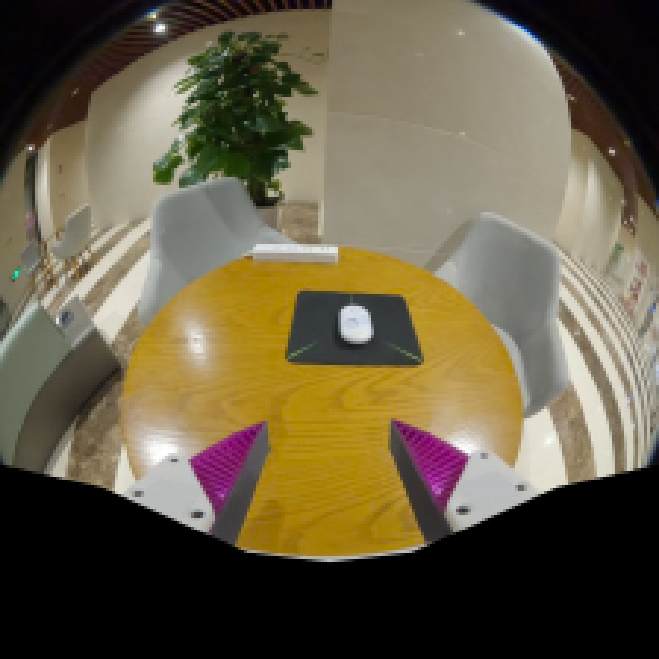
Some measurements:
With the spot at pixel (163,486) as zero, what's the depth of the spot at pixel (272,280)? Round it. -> by 54 centimeters
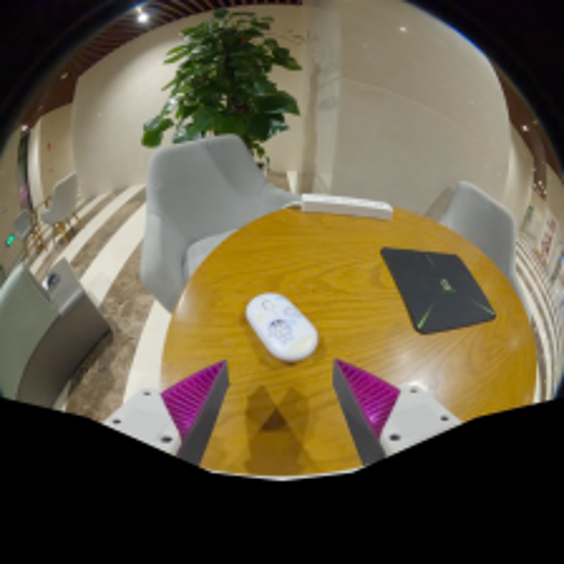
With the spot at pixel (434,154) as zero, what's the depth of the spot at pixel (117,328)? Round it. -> by 32 centimeters
